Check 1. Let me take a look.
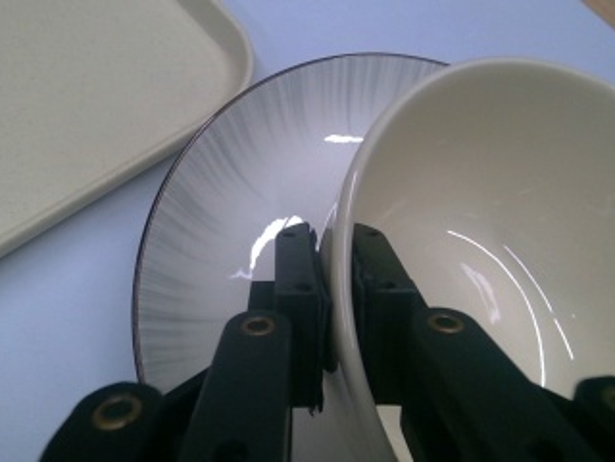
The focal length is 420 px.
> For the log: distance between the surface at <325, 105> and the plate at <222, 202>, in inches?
2
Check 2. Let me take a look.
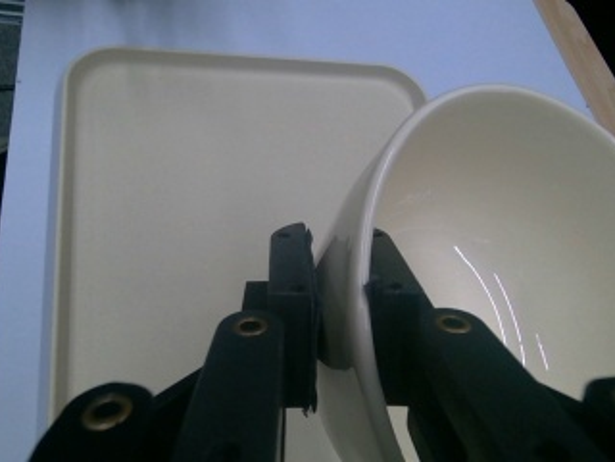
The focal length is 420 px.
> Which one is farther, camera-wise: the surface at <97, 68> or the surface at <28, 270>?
surface at <97, 68>
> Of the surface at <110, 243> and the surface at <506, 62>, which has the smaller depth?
surface at <110, 243>
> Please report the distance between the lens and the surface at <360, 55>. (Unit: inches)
14
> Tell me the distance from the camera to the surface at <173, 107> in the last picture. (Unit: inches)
11
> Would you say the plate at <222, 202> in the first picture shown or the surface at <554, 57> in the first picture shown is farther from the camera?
surface at <554, 57> in the first picture shown
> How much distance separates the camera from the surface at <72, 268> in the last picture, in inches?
9
